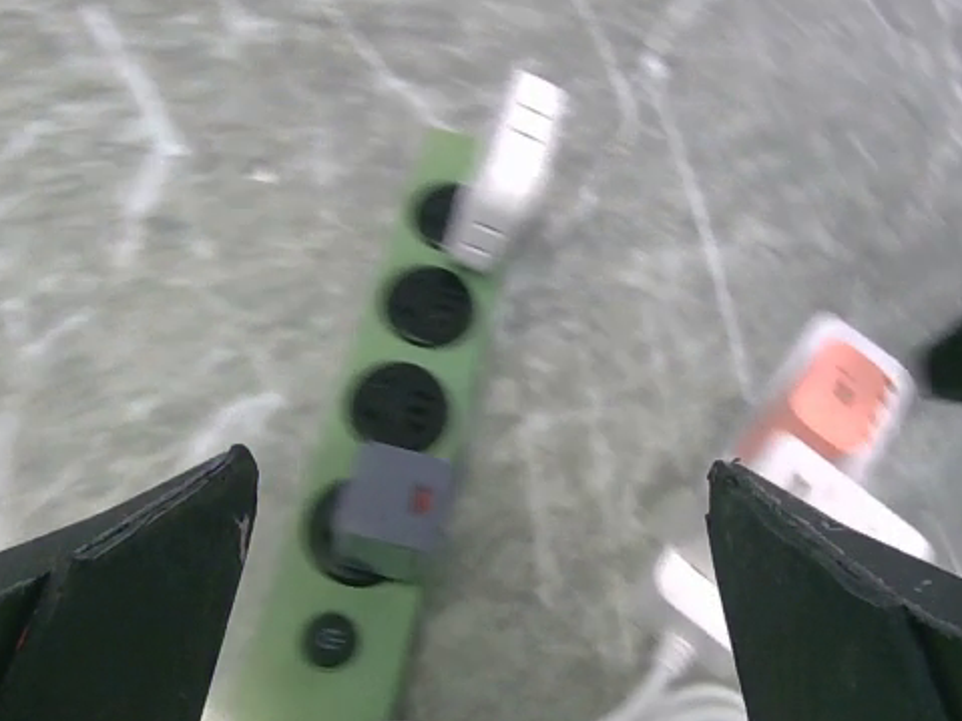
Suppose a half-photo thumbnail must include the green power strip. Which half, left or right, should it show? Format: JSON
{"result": "left"}
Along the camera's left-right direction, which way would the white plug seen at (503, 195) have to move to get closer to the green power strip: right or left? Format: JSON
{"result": "left"}
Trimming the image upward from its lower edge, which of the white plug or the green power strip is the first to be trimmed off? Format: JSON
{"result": "the green power strip"}
